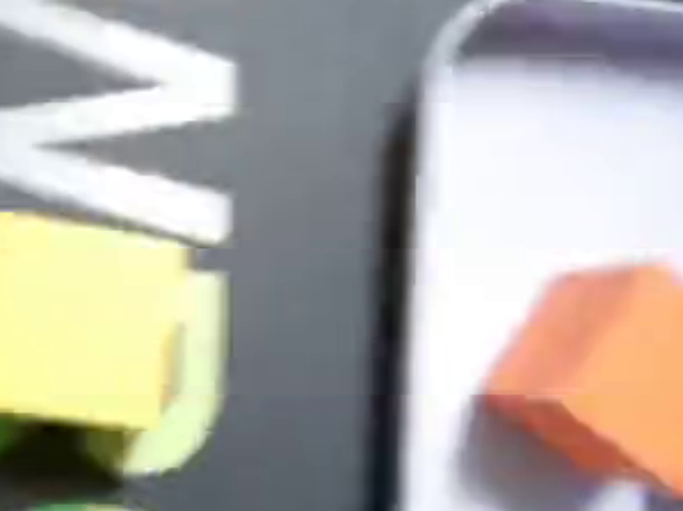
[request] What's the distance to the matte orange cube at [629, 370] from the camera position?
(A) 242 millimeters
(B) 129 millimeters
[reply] B
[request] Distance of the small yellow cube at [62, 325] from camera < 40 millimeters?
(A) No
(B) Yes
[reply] A
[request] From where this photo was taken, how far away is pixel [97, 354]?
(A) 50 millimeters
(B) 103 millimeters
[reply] B
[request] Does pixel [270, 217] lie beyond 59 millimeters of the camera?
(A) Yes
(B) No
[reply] A
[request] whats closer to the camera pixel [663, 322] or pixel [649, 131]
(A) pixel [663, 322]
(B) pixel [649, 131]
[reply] A
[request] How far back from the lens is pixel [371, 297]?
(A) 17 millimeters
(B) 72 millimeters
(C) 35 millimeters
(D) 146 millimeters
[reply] D
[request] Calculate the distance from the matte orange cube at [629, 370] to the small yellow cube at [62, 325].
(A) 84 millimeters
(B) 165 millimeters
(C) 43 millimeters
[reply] A
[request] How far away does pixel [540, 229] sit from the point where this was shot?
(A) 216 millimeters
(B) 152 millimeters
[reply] B
